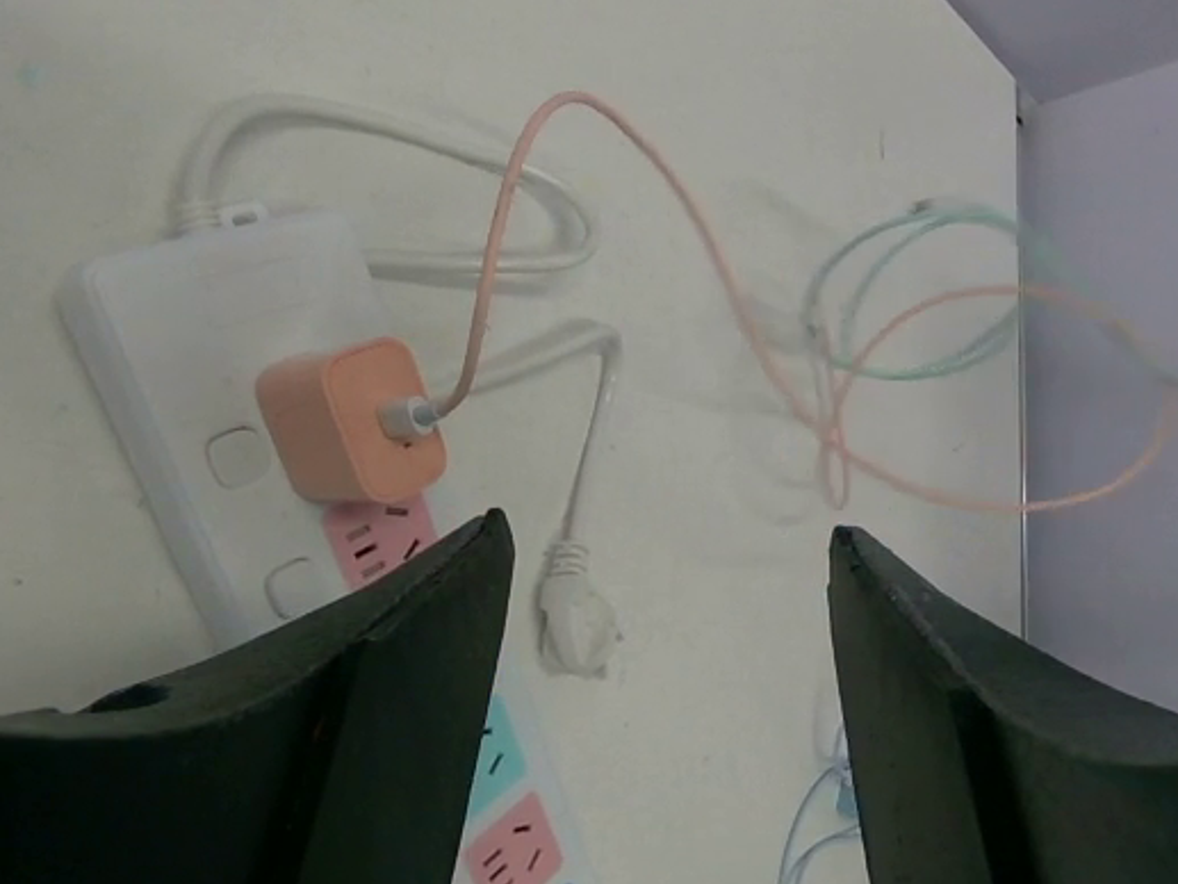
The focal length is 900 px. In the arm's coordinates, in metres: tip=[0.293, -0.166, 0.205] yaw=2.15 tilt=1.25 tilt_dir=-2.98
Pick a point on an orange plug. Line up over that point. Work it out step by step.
Orange plug: pixel (324, 399)
Spot straight below the gripper: (248, 554)
Offset right in the picture ≈ -0.003 m
Offset up in the picture ≈ 0.038 m
Picture right, in the arm's axes = (cos(yaw), sin(yaw)) = (cos(2.15), sin(2.15)) = (-0.547, 0.837)
Picture up, in the arm's axes = (-sin(yaw), cos(yaw)) = (-0.837, -0.547)
Move = offset right × picture right + offset up × picture up = -0.003 × (-0.547, 0.837) + 0.038 × (-0.837, -0.547) = (-0.030, -0.023) m
Target = tip + move = (0.293, -0.166) + (-0.030, -0.023) = (0.263, -0.189) m
Distance to move = √((-0.030)² + (-0.023)²) = 0.038 m
Already lined up (within 0.02 m)? 0.038 ≥ 0.02, so no
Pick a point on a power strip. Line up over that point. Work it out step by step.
Power strip: pixel (176, 324)
Spot straight below the gripper: (248, 554)
Offset right in the picture ≈ -0.026 m
Offset up in the picture ≈ 0.060 m
Picture right, in the arm's axes = (cos(yaw), sin(yaw)) = (cos(2.15), sin(2.15)) = (-0.547, 0.837)
Picture up, in the arm's axes = (-sin(yaw), cos(yaw)) = (-0.837, -0.547)
Move = offset right × picture right + offset up × picture up = -0.026 × (-0.547, 0.837) + 0.060 × (-0.837, -0.547) = (-0.036, -0.055) m
Target = tip + move = (0.293, -0.166) + (-0.036, -0.055) = (0.257, -0.221) m
Distance to move = √((-0.036)² + (-0.055)²) = 0.066 m
Already lined up (within 0.02 m)? 0.066 ≥ 0.02, so no
